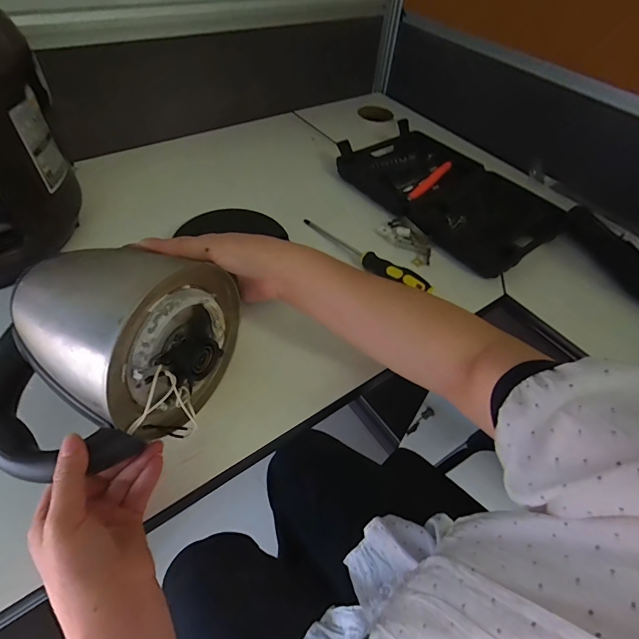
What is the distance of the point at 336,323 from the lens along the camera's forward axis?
14.22 inches

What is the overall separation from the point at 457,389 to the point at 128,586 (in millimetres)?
290

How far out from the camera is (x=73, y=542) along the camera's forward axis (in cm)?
23.5

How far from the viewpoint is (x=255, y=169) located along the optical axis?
753 mm

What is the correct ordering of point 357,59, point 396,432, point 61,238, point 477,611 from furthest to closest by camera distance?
1. point 396,432
2. point 357,59
3. point 61,238
4. point 477,611

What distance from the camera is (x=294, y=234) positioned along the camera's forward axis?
587 mm

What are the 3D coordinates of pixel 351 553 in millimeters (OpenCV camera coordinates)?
(42, 306, 504)

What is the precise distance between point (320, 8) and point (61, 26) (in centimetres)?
43.3

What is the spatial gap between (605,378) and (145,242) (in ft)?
1.154

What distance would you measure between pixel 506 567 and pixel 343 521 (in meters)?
0.359

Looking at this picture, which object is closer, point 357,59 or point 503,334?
point 503,334

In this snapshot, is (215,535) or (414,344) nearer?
(414,344)

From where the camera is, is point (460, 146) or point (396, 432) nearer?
point (460, 146)

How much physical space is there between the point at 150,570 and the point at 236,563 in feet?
1.182

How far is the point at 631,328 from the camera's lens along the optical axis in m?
0.537

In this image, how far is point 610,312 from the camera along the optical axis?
0.544 metres

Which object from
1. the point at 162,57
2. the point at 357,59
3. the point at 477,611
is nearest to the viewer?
the point at 477,611

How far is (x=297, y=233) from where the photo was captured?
58.5 centimetres

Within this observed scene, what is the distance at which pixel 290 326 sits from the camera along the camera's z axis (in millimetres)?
436

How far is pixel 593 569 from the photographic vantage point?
20.5cm

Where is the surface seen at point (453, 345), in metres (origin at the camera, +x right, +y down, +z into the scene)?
(0.122, 0.024, 0.350)

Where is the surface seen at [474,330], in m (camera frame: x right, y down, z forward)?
(0.142, 0.011, 0.353)

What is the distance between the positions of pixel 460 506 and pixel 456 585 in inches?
17.62
